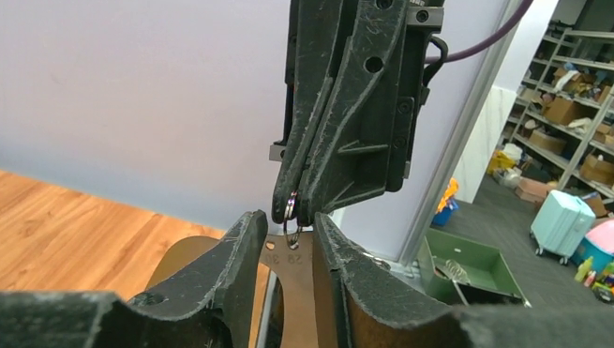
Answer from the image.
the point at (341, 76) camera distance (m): 0.179
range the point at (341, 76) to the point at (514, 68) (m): 4.085
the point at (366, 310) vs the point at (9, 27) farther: point at (9, 27)
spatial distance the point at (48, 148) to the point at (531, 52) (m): 3.916
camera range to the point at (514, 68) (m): 3.710
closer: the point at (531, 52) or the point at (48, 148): point at (48, 148)
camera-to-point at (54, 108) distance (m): 0.835
